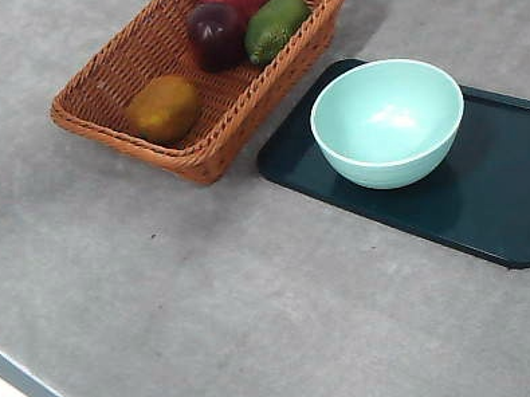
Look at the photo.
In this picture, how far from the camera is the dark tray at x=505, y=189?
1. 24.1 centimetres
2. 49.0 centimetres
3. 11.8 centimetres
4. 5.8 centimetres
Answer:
2. 49.0 centimetres
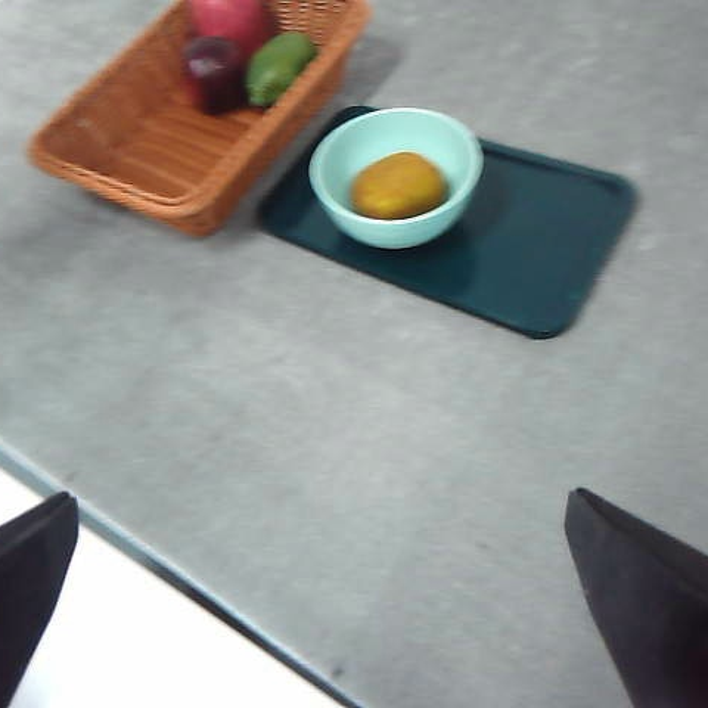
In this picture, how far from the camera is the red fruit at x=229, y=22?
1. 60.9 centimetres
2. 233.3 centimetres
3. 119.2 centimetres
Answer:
1. 60.9 centimetres
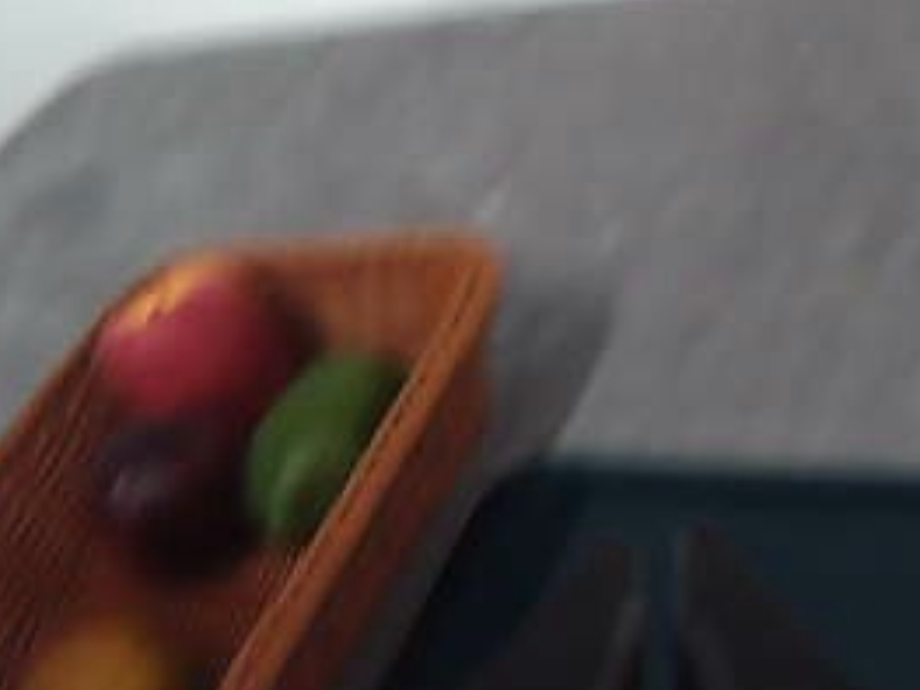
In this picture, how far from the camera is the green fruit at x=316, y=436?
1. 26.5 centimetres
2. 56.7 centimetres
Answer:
2. 56.7 centimetres
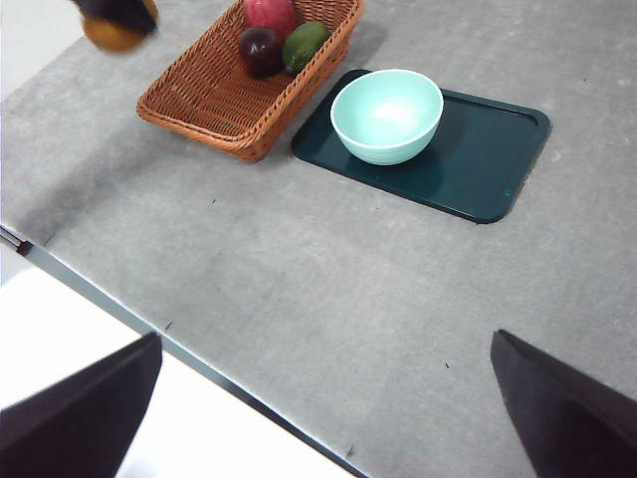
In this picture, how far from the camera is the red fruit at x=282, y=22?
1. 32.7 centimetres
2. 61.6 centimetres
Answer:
2. 61.6 centimetres
